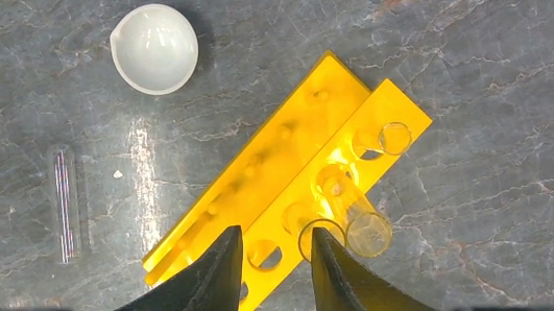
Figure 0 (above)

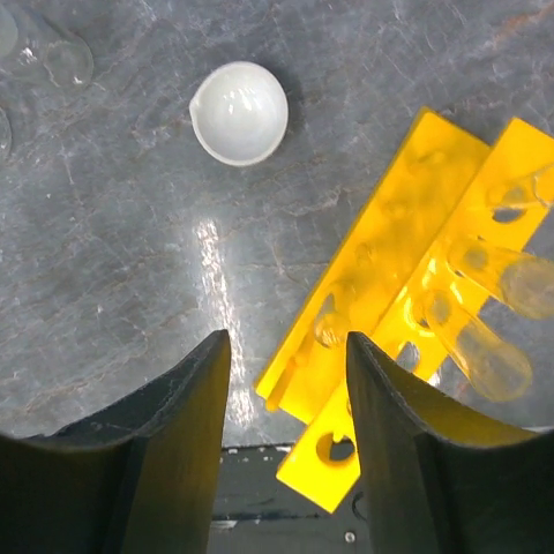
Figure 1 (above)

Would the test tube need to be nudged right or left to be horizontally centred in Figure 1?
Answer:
left
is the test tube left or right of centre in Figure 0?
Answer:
left
